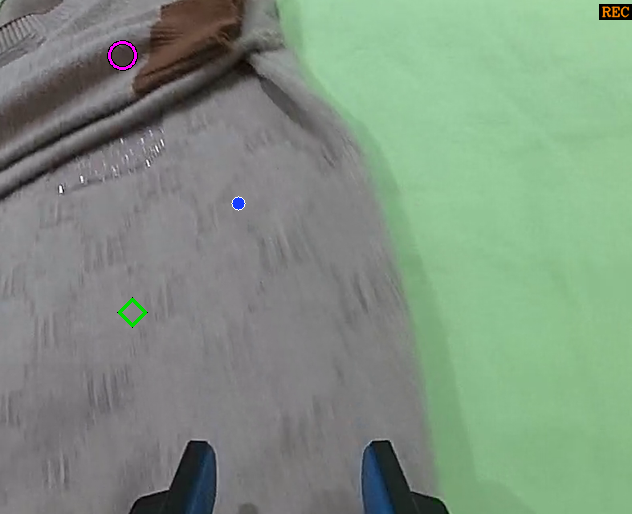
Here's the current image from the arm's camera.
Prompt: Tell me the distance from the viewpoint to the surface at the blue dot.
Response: About 212 mm.

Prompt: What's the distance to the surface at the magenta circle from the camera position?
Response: About 277 mm.

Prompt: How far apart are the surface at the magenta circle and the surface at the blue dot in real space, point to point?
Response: About 151 mm.

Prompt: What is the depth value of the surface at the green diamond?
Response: About 199 mm.

